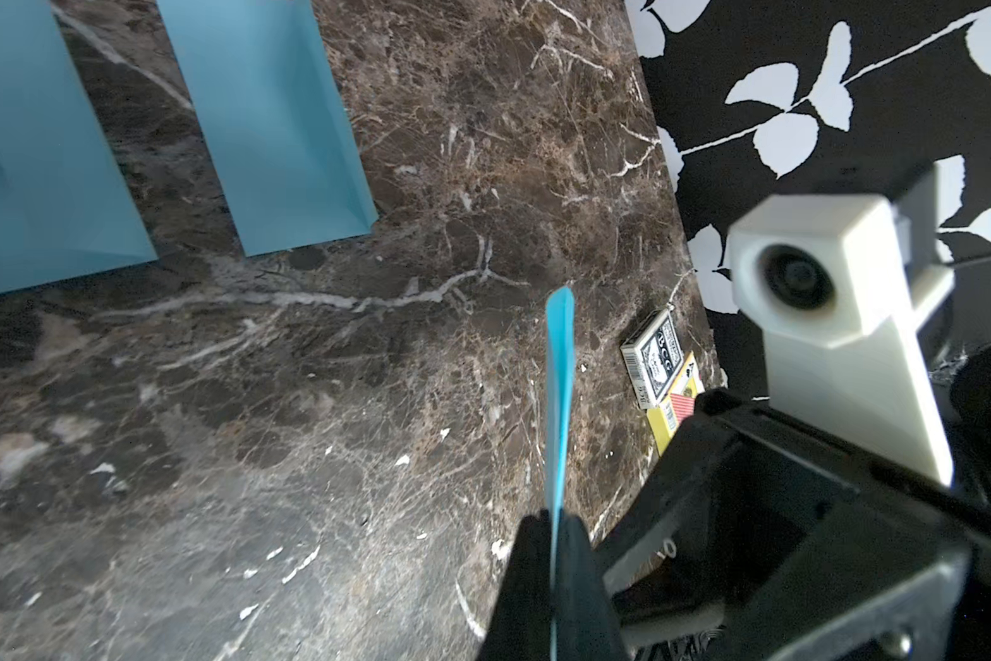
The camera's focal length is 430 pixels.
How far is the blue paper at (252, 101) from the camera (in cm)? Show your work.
True size ≈ 6.5 cm
Edge pixels: (198, 119), (332, 77)
Apparent size = √((332 - 198)² + (119 - 77)²) = 140 px
Distance from the camera = focal length · true size / apparent size = 430 · 6.5 / 140 = 20.0 cm
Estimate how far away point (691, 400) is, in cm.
49.5
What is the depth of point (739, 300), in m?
0.117
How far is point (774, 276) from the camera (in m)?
0.106
